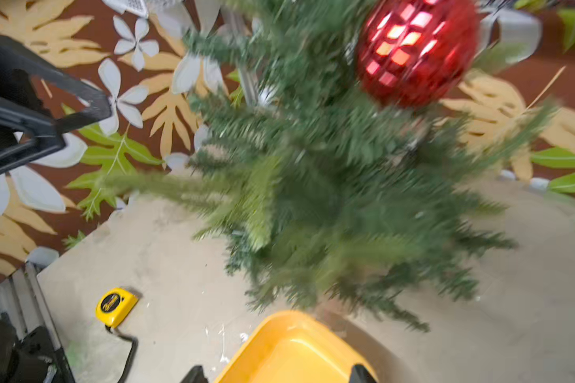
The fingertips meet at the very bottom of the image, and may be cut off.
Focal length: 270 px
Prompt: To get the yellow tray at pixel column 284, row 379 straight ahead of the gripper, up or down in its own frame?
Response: Down.

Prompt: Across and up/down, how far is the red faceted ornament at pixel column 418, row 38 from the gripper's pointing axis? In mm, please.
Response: 60 millimeters right and 105 millimeters up.

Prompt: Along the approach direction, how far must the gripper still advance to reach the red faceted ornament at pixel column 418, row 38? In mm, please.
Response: Around 74 millimeters.

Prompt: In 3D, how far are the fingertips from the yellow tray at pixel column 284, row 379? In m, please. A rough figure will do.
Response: Around 0.30 meters.

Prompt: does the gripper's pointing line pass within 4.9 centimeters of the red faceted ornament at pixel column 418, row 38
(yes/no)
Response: No.

